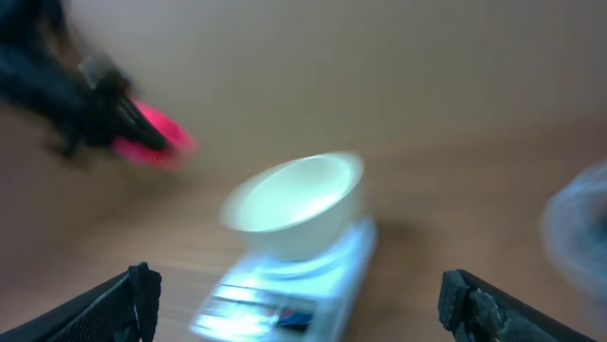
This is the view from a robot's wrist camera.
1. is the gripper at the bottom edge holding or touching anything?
no, its two black fingers are apart with nothing between them.
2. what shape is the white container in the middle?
rounded, like a bowl
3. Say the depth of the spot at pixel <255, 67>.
691 millimetres.
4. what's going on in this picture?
it's a blurry view of a tabletop with a pale container sitting on a flat device that looks like a scale, plus a dark robot arm-like shape with something pink at the upper left.
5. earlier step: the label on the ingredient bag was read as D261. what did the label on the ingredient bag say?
the label said D261.
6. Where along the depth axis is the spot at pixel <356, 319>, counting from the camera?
306 millimetres.
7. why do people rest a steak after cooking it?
resting helps the meat hold on to its juices when it's cut.
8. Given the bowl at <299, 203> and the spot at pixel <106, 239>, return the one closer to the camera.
The bowl at <299, 203>.
